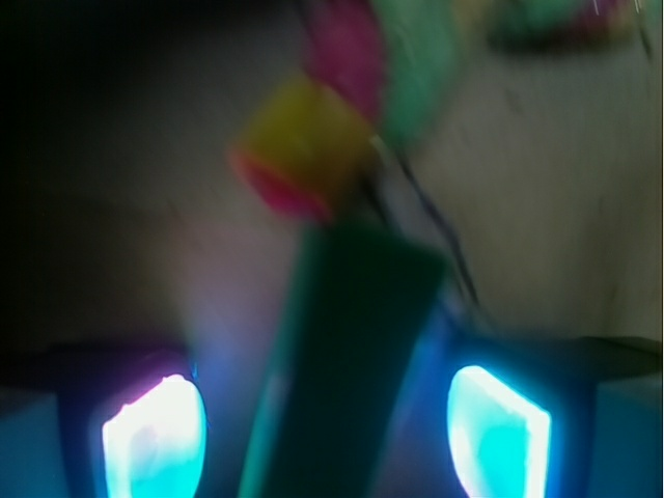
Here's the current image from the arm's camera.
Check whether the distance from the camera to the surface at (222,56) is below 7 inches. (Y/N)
Y.
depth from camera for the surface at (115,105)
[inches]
3.5
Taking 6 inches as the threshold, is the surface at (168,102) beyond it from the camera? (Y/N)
N.
